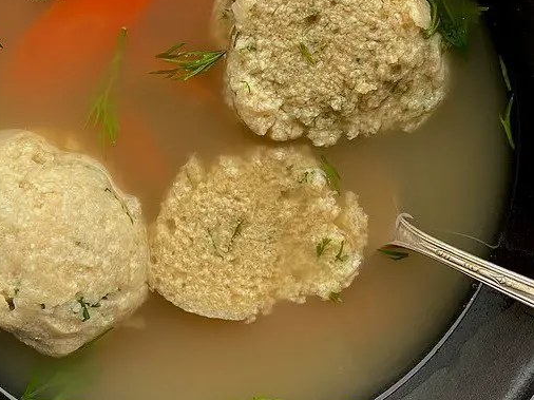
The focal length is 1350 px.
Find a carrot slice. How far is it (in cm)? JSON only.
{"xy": [100, 7], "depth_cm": 29.3}
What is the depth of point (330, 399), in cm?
30.1
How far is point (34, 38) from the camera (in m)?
0.294
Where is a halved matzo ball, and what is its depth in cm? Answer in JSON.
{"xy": [255, 233], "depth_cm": 29.1}
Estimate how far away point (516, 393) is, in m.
0.275
